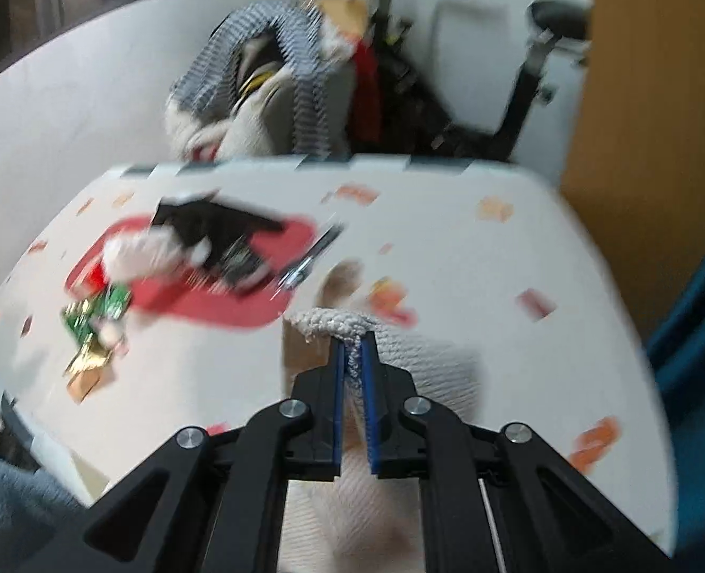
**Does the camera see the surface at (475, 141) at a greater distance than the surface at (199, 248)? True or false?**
true

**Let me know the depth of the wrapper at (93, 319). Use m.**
Looks like 0.262m.

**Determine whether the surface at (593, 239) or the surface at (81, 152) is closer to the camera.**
Going with the surface at (593, 239).

